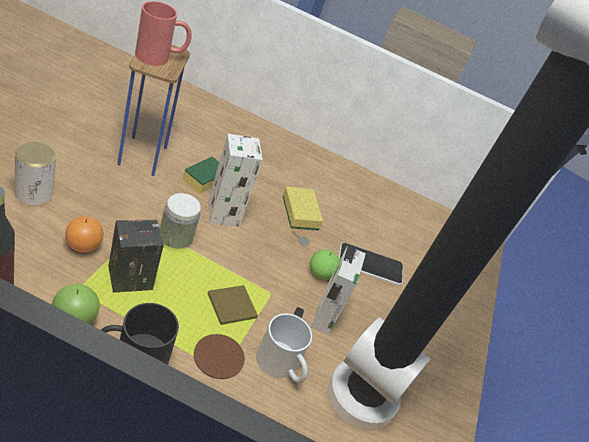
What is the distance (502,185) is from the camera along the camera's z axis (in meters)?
0.77

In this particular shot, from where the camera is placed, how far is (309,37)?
62.07 inches

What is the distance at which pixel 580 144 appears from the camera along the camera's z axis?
3.848ft

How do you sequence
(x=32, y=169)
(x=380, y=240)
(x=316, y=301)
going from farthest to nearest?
(x=380, y=240)
(x=316, y=301)
(x=32, y=169)

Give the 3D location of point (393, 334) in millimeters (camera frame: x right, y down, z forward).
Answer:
(157, 179, 1017)

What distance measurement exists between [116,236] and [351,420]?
0.53 metres

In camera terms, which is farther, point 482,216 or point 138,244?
point 138,244

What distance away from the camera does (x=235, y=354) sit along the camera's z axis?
1.18 m

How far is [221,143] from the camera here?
1.62m

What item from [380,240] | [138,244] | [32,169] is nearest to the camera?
[138,244]

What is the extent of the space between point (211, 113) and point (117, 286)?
66.3 centimetres

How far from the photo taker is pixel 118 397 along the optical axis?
1.450 ft

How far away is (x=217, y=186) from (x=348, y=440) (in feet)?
1.90

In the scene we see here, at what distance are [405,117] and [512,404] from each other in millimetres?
1439

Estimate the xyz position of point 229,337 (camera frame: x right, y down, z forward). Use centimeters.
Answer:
(-12.2, 21.7, 120.3)

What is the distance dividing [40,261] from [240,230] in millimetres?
421

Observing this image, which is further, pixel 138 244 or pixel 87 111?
pixel 87 111

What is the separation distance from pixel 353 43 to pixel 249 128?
0.35 meters

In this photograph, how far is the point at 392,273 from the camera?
145.6 centimetres

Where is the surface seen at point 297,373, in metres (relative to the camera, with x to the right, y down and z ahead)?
(0.006, 0.284, 1.196)

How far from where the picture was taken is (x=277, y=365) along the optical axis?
1.15 m

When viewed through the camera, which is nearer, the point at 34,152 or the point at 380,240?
the point at 34,152

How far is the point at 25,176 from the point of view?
1236mm
